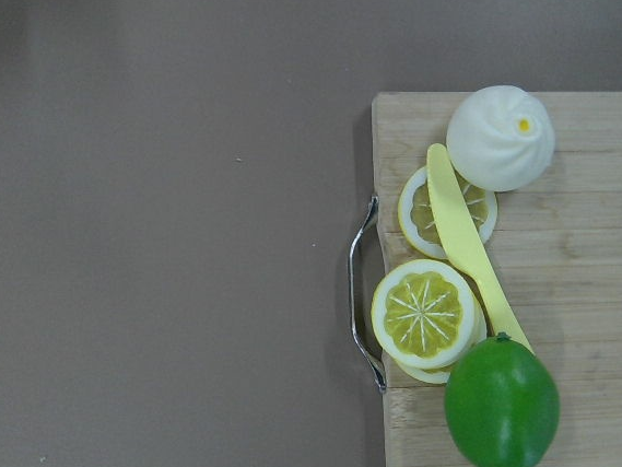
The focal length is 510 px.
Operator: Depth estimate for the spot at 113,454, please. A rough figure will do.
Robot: 27 cm
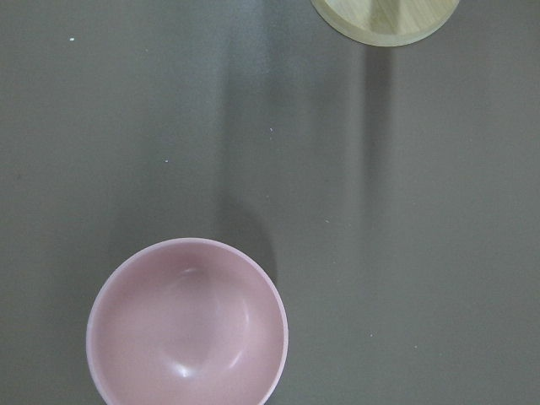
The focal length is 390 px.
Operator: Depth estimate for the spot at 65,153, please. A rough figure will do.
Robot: 31 cm
